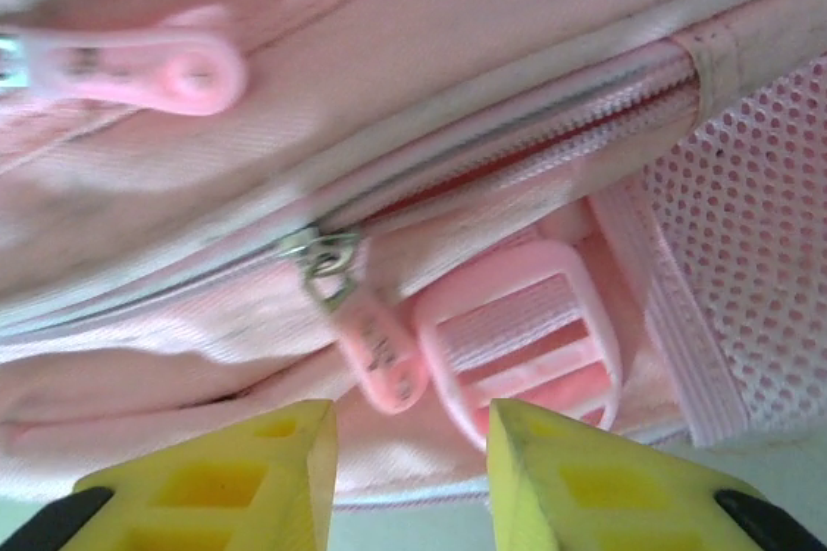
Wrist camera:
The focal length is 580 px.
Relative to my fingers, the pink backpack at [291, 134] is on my left.
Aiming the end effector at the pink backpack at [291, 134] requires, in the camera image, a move up.
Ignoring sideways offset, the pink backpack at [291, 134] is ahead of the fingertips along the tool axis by 0.022 m.
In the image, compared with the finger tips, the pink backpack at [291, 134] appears higher.
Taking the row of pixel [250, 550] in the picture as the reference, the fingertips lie above it.
